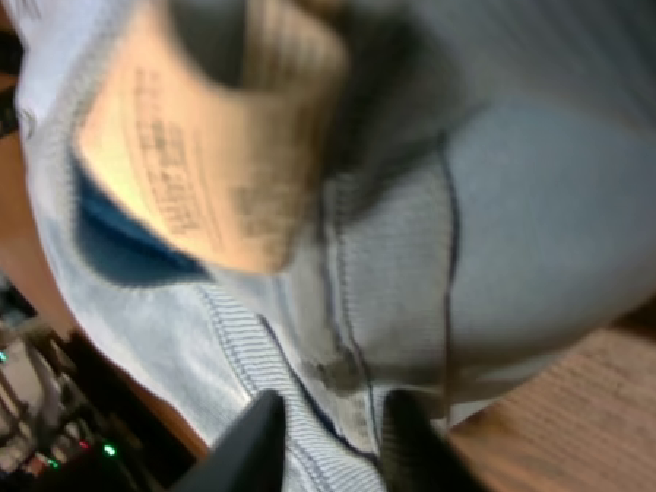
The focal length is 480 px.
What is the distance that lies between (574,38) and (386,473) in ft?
0.250

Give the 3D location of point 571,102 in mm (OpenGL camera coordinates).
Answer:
(34, 20, -65)

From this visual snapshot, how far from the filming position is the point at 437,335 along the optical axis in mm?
87

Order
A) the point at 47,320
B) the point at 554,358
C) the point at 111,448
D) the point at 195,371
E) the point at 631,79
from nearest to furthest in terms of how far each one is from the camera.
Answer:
the point at 631,79
the point at 554,358
the point at 195,371
the point at 111,448
the point at 47,320

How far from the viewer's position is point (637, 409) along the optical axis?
94 millimetres

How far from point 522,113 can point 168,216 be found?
0.189ft

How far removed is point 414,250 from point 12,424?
2.786 meters

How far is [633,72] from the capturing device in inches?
2.38

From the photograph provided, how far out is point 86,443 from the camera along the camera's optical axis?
35.6cm

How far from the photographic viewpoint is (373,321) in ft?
0.288

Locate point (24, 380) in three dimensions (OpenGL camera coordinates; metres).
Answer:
(-1.475, -0.653, -2.301)

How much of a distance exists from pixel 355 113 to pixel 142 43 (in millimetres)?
33

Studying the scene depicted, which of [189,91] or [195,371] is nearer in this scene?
[189,91]

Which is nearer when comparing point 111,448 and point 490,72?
point 490,72

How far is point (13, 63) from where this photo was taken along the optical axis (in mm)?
155

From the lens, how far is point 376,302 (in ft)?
0.282

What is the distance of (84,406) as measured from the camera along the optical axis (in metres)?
0.382

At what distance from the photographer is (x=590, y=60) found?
0.061m

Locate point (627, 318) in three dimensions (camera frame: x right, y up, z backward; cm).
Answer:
(5.6, -1.4, -8.8)

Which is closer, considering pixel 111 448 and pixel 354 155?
pixel 354 155

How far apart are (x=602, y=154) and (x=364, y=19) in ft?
0.127

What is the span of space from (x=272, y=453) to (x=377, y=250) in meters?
0.037

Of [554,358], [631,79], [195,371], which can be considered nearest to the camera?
[631,79]
